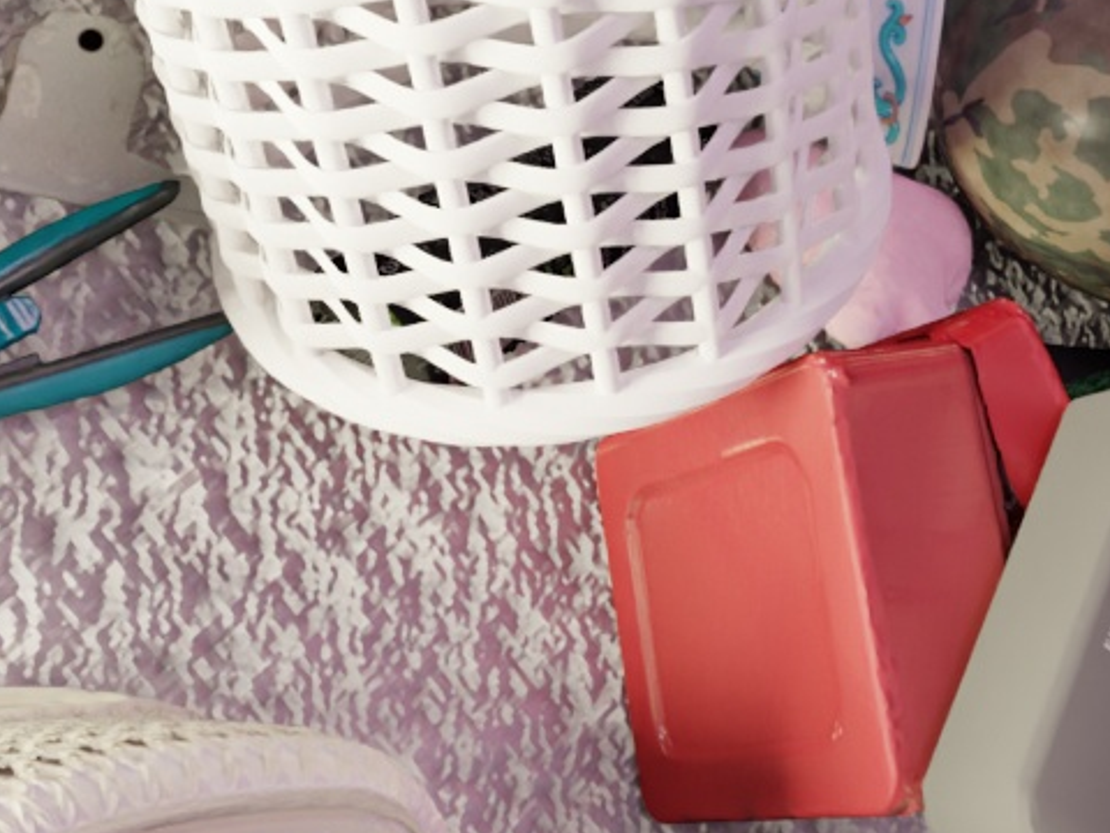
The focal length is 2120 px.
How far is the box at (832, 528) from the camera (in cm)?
61.6
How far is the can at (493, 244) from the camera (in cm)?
64.1
